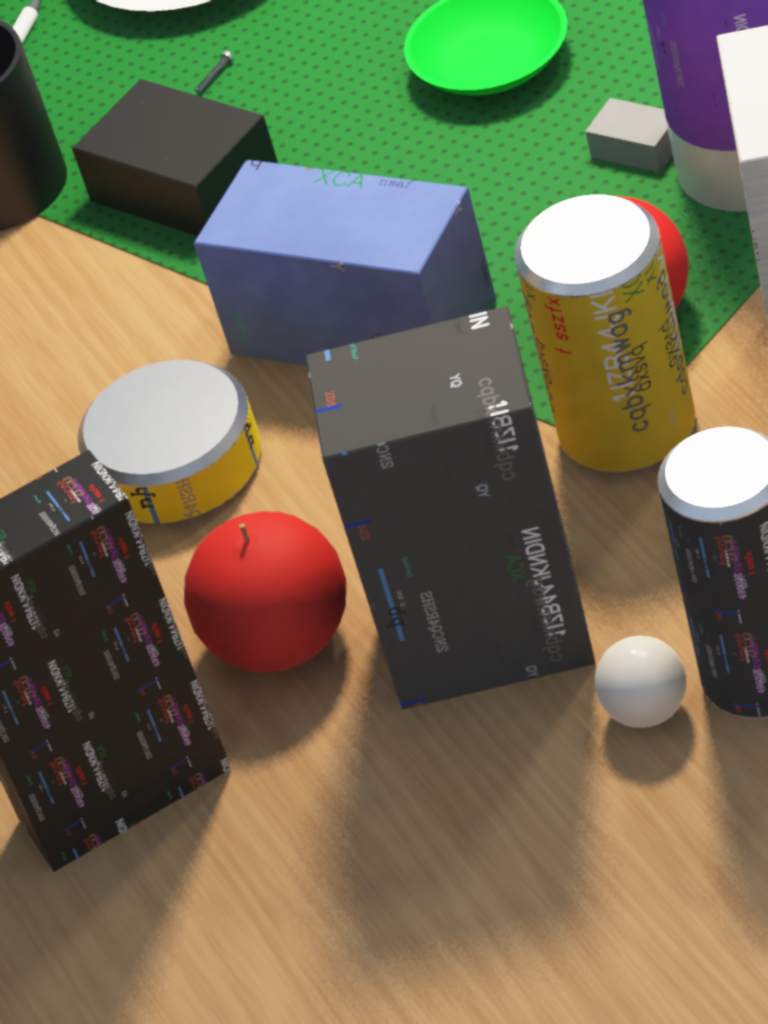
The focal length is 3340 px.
Which one is more distant from the lens: the box at (450, 507) or the bowl at (484, 43)?
The bowl.

distance the can at (606, 332) and the box at (450, 507)
In metres, please.
Roughly 0.14 m.

the depth at the ball at (640, 681)? In metres, please.
Roughly 1.43 m.

How far from the camera would you say the can at (606, 332) is? In metres, please.
Roughly 1.50 m.

What's the camera depth reading for the spot at (165, 449)? In metres, please.
Roughly 1.59 m.

